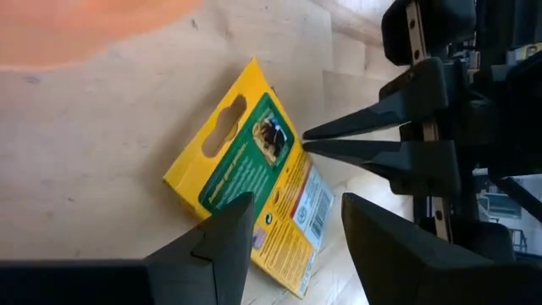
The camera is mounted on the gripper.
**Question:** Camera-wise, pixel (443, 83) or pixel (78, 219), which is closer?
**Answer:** Pixel (78, 219).

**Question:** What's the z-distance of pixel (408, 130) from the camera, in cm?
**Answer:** 17.5 cm.

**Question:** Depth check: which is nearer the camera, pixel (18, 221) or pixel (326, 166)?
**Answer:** Pixel (18, 221).

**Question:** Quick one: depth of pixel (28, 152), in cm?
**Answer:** 7.9 cm.

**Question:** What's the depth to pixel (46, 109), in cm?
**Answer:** 8.4 cm.

